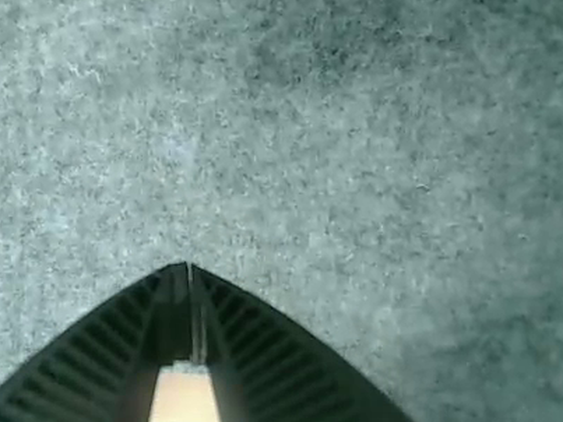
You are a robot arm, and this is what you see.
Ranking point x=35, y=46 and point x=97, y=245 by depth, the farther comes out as point x=97, y=245.
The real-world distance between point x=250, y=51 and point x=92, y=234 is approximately 7.1 centimetres.
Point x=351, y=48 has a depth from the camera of 16.8 centimetres.
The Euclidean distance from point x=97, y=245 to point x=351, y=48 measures 9.2 centimetres.
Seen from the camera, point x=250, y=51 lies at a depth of 16.5 centimetres.
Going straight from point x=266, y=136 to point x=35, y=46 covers 6.6 centimetres.
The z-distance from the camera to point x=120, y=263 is 18.7 centimetres.
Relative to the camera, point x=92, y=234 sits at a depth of 18.3 centimetres.
